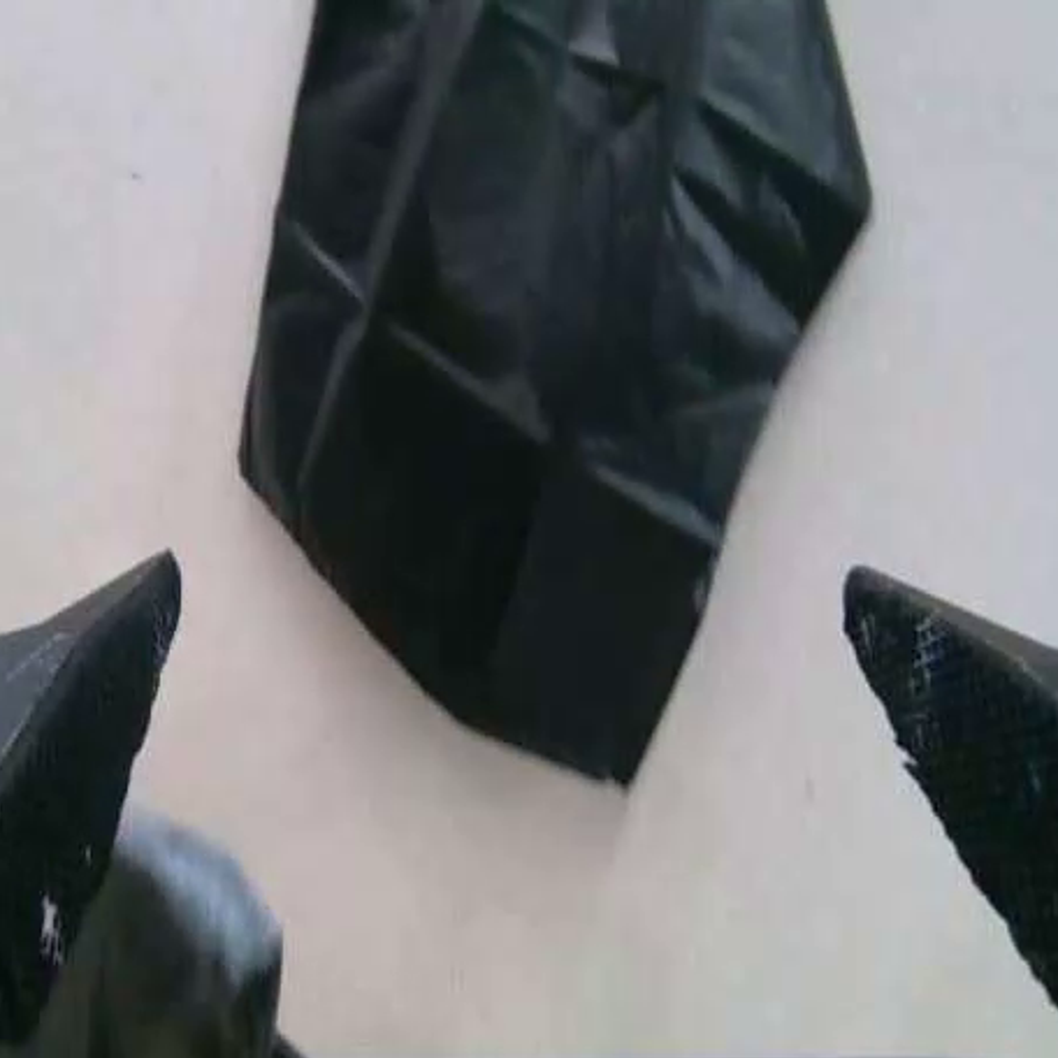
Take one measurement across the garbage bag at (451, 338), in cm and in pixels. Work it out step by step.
Actual size ≈ 28.3 cm
Opposite edges: (264, 303), (770, 400)
Size in pixels = √((770 − 264)² + (400 − 303)²) = 515 px
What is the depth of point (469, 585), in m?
0.370
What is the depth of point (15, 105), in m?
0.535
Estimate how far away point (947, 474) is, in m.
0.339
